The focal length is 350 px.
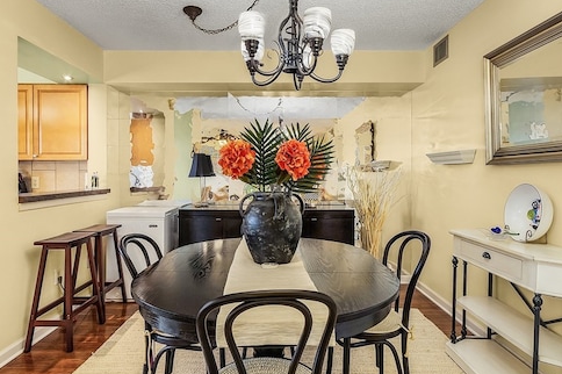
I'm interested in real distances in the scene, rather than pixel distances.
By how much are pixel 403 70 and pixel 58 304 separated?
12.5ft

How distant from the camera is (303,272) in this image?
171 centimetres

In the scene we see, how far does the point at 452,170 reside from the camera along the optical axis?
10.3 ft

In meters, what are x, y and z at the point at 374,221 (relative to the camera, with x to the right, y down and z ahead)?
(1.03, 0.37, 3.95)

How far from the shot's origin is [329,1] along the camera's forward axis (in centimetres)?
256

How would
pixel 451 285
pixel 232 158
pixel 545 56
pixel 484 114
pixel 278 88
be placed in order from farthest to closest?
pixel 278 88 → pixel 451 285 → pixel 484 114 → pixel 545 56 → pixel 232 158

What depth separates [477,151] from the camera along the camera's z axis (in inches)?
108

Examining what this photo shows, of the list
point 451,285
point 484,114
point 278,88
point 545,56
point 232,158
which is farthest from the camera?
point 278,88

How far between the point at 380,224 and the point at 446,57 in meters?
1.80

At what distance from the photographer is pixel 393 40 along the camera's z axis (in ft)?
11.0

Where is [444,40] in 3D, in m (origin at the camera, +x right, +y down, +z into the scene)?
(1.49, -1.35, 3.23)

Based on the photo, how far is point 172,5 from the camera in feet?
8.44

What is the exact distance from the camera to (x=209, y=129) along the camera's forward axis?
408 cm

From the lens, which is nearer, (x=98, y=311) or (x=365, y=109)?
(x=98, y=311)

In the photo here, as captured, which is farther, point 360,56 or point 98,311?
point 360,56

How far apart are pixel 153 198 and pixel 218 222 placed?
35.5 inches

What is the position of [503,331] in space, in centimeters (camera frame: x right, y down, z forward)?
(123, 80, 203)

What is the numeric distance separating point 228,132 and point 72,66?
1683 millimetres

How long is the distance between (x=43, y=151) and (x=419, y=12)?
379 cm

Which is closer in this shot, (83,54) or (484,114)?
(484,114)

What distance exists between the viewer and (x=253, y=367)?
1.48 metres

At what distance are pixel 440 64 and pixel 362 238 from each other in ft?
6.41

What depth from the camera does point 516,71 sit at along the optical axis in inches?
88.8
